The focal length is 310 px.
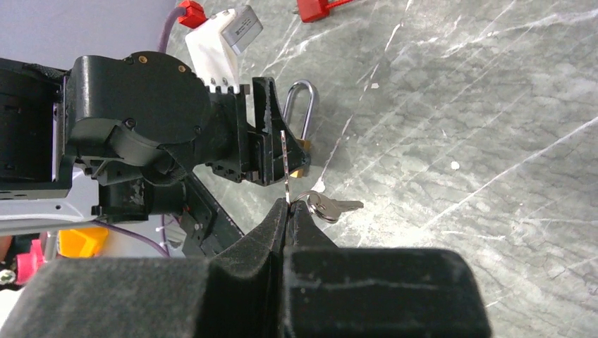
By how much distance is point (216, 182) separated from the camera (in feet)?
1.59

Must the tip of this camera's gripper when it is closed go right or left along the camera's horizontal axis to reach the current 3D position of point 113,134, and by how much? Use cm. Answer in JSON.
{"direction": "left", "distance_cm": 10.5}

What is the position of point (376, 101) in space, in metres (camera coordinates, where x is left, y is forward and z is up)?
(-0.073, 0.312, 0.068)

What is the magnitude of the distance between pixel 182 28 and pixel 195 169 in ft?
0.93

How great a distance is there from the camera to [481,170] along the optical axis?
9.71 inches

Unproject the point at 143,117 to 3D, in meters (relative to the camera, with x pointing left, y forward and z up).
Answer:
(0.086, 0.163, 0.027)

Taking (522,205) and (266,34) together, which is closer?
(522,205)

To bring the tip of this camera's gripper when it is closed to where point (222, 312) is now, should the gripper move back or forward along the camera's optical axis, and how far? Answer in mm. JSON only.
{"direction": "back", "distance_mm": 110}

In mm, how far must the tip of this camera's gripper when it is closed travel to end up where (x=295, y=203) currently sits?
15

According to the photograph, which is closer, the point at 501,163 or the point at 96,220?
the point at 501,163

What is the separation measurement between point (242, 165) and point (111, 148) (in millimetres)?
111

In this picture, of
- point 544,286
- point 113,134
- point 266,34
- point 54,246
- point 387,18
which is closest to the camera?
point 113,134

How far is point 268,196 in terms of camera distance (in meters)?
0.41

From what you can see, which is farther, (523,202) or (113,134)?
(523,202)

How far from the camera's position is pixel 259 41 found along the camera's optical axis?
0.44 meters

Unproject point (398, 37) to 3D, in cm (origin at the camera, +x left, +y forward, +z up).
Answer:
(-9.2, 30.0, 12.8)

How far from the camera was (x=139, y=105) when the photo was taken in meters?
0.16

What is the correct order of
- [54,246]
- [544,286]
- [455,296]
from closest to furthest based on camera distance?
[455,296] → [544,286] → [54,246]

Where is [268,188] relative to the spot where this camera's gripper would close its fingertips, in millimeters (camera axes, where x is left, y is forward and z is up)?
(42, 258, -9)

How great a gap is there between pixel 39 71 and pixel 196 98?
0.11 m

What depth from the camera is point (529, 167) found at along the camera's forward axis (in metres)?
0.23

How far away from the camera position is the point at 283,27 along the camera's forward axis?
1.330ft

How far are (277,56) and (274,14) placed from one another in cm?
6.3

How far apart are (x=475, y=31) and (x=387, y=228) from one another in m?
0.19

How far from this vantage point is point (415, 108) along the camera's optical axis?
28.6 cm

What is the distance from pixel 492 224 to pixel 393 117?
0.13m

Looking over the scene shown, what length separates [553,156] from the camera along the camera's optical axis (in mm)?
218
